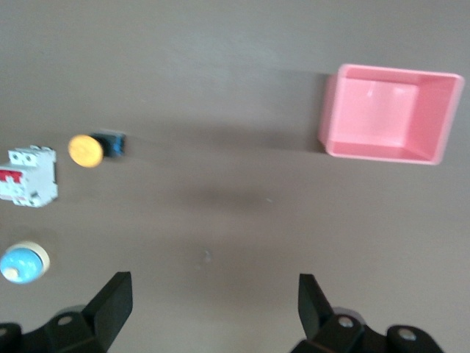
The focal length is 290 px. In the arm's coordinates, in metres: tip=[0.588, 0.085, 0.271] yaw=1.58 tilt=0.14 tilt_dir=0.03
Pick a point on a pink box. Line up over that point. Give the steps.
Pink box: at (389, 114)
Where the gripper would land: (227, 171)
Error right in the picture ≈ 0.238 m
Error up in the picture ≈ 0.084 m
Picture right, in the arm's axes = (cos(yaw), sin(yaw)) = (cos(1.58), sin(1.58)) = (-0.009, 1.000)
Picture up, in the arm's axes = (-sin(yaw), cos(yaw)) = (-1.000, -0.009)
Move = error right × picture right + error up × picture up = 0.238 × (-0.009, 1.000) + 0.084 × (-1.000, -0.009) = (-0.086, 0.237) m
New position = tip + move = (0.588, 0.085) + (-0.086, 0.237) = (0.502, 0.322) m
Distance to move = √((-0.086)² + 0.237²) = 0.252 m
Lined up already (within 0.02 m)? 0.252 ≥ 0.02, so no
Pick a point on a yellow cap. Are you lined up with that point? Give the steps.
Yellow cap: at (85, 150)
Where the gripper would land: (227, 171)
Error right in the picture ≈ -0.170 m
Error up in the picture ≈ 0.047 m
Picture right, in the arm's axes = (cos(yaw), sin(yaw)) = (cos(1.58), sin(1.58)) = (-0.009, 1.000)
Picture up, in the arm's axes = (-sin(yaw), cos(yaw)) = (-1.000, -0.009)
Move = error right × picture right + error up × picture up = -0.170 × (-0.009, 1.000) + 0.047 × (-1.000, -0.009) = (-0.045, -0.170) m
New position = tip + move = (0.588, 0.085) + (-0.045, -0.170) = (0.543, -0.085) m
Distance to move = √((-0.045)² + (-0.170)²) = 0.176 m
Lined up (within 0.02 m)? 0.176 ≥ 0.02, so no
